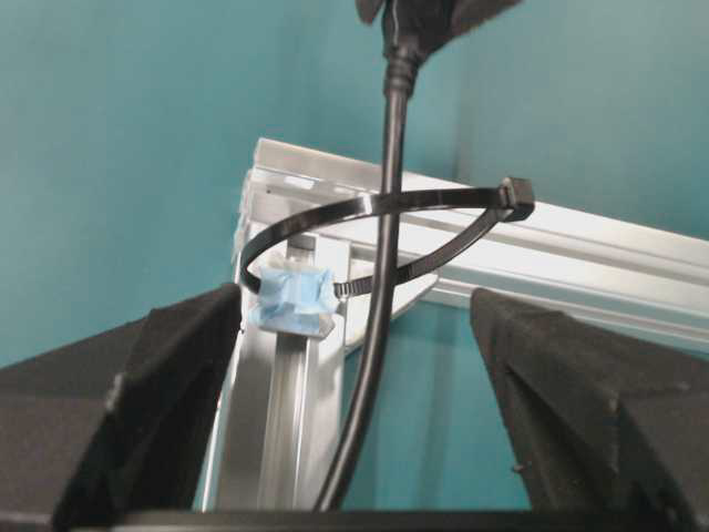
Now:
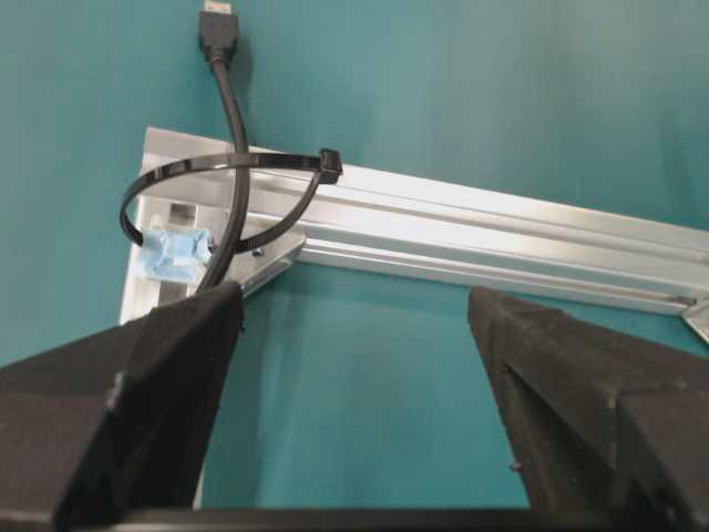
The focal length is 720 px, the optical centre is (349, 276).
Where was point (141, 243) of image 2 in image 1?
[257, 289]
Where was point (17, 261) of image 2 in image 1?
[99, 292]
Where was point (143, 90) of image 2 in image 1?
[243, 86]
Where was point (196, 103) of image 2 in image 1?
[302, 104]
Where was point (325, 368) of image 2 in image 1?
[451, 431]
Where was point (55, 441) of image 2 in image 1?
on the gripper
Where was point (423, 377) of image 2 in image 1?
hidden
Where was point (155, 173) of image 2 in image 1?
[299, 220]
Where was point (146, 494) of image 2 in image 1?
on the gripper
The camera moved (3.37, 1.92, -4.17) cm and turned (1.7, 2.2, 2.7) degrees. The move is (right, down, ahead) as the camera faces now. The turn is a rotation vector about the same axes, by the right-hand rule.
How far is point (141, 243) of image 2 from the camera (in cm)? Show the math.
Match in image 1: (257, 289)
Lens distortion: small
Corrected for the turn = (257, 289) rotated by (-1.7, -2.2, -2.7) degrees = (230, 316)
Disparity in x = 230 − 141 = 89 px
Pixels from centre = 230 − 349 = -119 px
Depth = (focal length × move right − pixels from centre × move ahead) / disparity = (720 × 3.37 − (-119) × (-4.17)) / 89 = (2426.4 − 496.23) / 89 = 1930.17 / 89 = 21.7 cm
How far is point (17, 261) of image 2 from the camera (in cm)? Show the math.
Match in image 1: (99, 292)
Lens distortion: small
Corrected for the turn = (99, 292) rotated by (-1.7, -2.2, -2.7) degrees = (69, 326)
Disparity in y = 326 − 261 = 65 px
Pixels from centre = 326 − 276 = 50 px
Depth = (focal length × move down − pixels from centre × move ahead) / disparity = (720 × 1.92 − 50 × (-4.17)) / 65 = (1382.4 − (-208.5)) / 65 = 1590.9 / 65 = 24.5 cm
